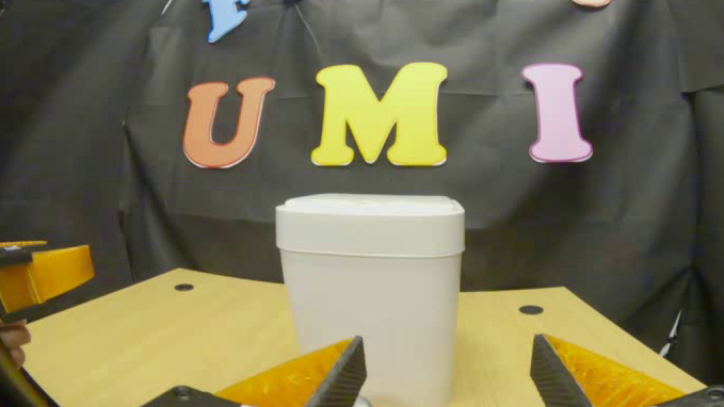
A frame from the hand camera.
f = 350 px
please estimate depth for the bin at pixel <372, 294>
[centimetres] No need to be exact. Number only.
34
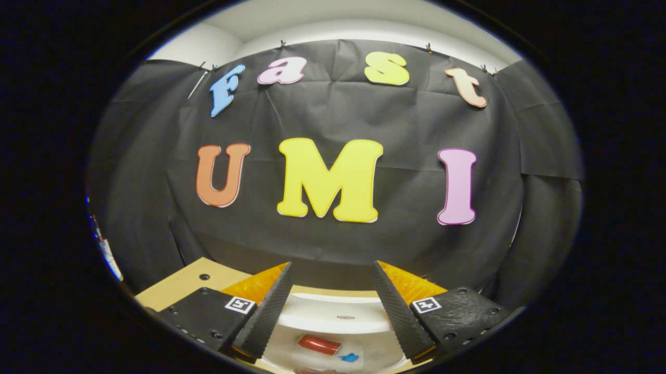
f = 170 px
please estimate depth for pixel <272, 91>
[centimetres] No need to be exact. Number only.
54
